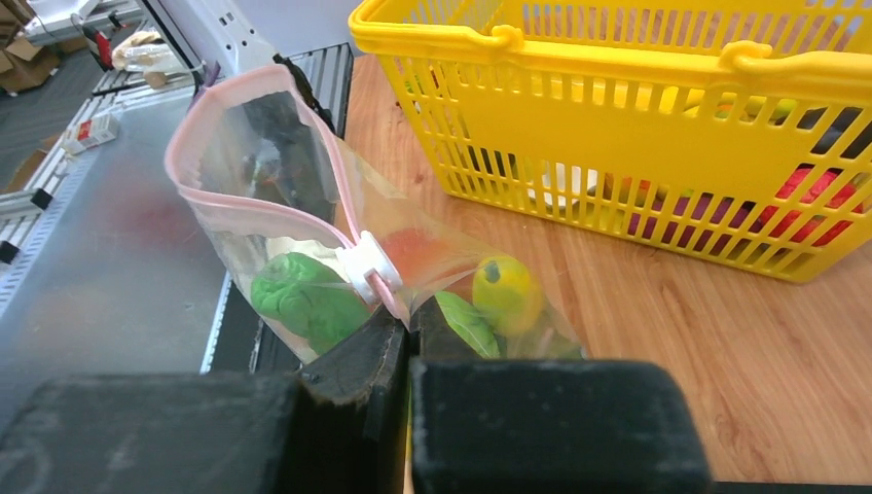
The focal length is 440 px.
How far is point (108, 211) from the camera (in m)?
0.685
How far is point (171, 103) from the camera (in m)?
0.845
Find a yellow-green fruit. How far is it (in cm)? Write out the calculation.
Location: (507, 288)
Edge pixels: (480, 262), (534, 327)
Size in pixels = √((534 − 480)² + (327 − 262)²) = 85 px
Actual size ≈ 4.0 cm
Distance = focal length × actual size ÷ size in pixels = 440 × 4.0 ÷ 85 = 20.7 cm
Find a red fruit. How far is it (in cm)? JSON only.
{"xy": [770, 213], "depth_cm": 34.5}
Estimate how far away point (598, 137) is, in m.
0.356
